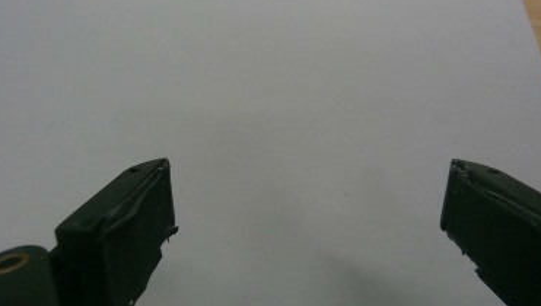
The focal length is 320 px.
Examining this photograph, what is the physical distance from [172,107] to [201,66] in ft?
0.125

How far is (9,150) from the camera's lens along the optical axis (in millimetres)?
158

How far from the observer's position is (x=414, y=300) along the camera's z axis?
0.120m

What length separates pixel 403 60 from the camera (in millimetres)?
210

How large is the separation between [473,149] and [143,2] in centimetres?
24.9

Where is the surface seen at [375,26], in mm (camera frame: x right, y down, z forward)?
(78, -94, 233)

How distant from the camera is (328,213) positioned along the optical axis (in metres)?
0.141

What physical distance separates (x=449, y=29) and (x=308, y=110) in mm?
143

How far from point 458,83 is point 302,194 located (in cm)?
13.2

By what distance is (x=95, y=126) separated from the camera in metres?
0.169

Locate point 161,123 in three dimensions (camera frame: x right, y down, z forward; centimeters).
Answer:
(-5.8, -1.6, 17.1)

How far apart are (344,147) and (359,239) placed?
50 millimetres

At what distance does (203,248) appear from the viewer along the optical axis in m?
0.131

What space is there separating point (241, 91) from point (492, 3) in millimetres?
233

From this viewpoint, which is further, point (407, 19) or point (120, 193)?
point (407, 19)

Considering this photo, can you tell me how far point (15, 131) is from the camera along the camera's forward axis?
165 millimetres

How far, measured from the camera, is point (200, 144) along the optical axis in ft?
0.534

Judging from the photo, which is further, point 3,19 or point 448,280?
point 3,19

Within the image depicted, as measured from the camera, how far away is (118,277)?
0.066 meters

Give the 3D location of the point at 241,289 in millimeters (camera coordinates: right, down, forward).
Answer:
(-11, 52, 122)

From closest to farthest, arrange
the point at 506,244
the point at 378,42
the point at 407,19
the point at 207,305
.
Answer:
the point at 506,244 → the point at 207,305 → the point at 378,42 → the point at 407,19

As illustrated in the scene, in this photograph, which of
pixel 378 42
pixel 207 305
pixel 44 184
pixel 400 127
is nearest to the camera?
pixel 207 305

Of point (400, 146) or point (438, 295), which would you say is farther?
point (400, 146)
